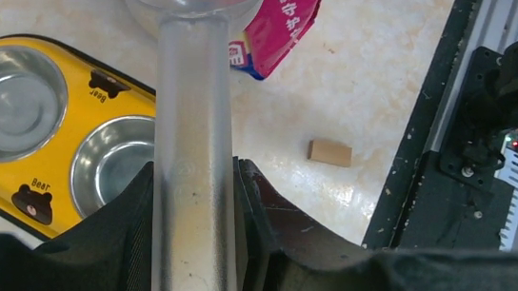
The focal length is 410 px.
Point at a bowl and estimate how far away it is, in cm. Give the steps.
Pixel: (114, 153)
Opposite edges: (72, 197), (149, 117)
Span in the image = √((149 - 72)² + (197 - 117)²) = 111 px
True span ≈ 12.1 cm
Depth = focal length × true span / span in the image = 410 × 12.1 / 111 = 44.7 cm
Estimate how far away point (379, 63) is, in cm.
56.4
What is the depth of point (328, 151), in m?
0.51
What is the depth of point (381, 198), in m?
0.52
